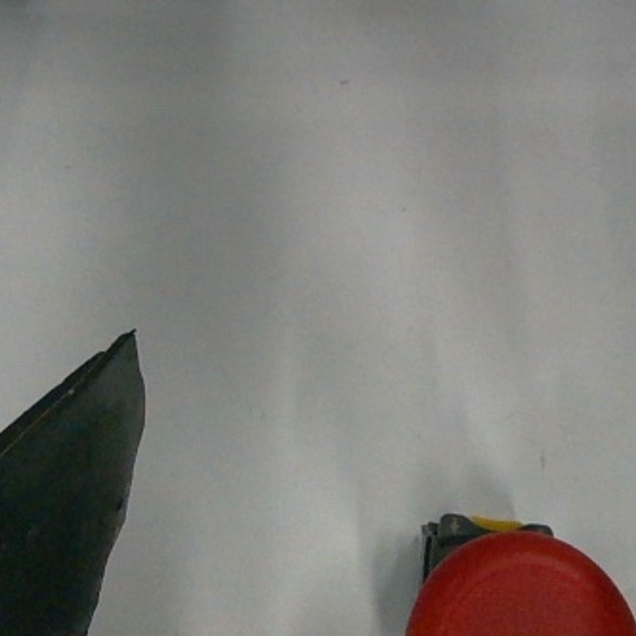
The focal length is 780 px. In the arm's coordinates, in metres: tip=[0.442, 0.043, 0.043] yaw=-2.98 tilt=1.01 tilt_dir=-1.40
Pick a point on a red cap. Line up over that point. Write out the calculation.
Red cap: pixel (524, 596)
Spot straight below the gripper: (432, 491)
Gap right in the picture: about 0.010 m
Gap up in the picture: about -0.025 m
Picture right, in the arm's axes = (cos(yaw), sin(yaw)) = (cos(-2.98), sin(-2.98)) = (-0.987, -0.161)
Picture up, in the arm's axes = (-sin(yaw), cos(yaw)) = (0.161, -0.987)
Move = gap right * picture right + gap up * picture up = 0.010 * (-0.987, -0.161) + (-0.025) * (0.161, -0.987) = (-0.014, 0.023) m
New position = tip + move = (0.442, 0.043) + (-0.014, 0.023) = (0.428, 0.066) m
Distance to move = sqrt((-0.014)^2 + 0.023^2) = 0.027 m
Lined up to begin with (within 0.02 m)? 0.027 >= 0.02, so no
